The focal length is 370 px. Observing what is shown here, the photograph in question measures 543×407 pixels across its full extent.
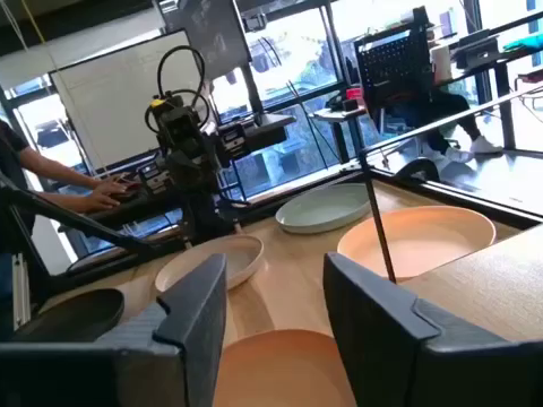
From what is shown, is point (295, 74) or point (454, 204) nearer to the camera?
point (454, 204)

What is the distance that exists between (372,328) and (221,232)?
70.0cm

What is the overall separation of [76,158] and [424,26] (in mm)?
3063

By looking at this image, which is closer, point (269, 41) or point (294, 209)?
point (294, 209)

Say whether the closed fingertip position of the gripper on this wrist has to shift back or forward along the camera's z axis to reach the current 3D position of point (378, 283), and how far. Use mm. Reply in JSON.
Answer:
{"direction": "back", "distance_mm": 27}

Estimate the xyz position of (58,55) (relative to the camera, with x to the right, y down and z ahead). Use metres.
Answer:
(-1.895, -1.312, 3.096)

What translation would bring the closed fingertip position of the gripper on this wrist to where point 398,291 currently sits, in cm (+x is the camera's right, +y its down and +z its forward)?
(2.4, 0.0, -3.0)

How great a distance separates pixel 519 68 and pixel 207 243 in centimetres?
346.1

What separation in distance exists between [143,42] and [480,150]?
3022 millimetres

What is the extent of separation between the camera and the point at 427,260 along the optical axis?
1.518 feet

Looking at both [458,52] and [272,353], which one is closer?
[272,353]

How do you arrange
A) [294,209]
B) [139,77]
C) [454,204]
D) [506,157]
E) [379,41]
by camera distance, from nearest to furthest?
[454,204]
[294,209]
[379,41]
[139,77]
[506,157]

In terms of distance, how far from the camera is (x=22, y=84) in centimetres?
312.9

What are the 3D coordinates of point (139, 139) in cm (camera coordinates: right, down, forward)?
(-106.0, -51.3, 286.6)

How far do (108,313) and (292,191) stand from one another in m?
0.470

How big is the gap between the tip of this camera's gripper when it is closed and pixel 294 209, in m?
0.648

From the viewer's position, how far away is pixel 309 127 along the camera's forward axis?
3375 mm

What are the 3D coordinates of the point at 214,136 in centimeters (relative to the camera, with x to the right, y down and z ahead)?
(-9.3, -10.8, 58.5)

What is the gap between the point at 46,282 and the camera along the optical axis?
711 millimetres

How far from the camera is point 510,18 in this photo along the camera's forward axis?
10.154 feet

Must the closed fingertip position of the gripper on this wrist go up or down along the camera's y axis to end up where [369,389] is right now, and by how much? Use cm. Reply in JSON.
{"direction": "down", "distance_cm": 2.1}

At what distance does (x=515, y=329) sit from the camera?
0.883ft

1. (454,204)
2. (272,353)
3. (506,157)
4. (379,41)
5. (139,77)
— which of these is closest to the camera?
(272,353)

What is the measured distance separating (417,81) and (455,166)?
3.854ft

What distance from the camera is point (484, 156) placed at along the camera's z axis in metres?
3.370

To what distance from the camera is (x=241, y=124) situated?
60.4cm

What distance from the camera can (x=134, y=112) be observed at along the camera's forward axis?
9.178 ft
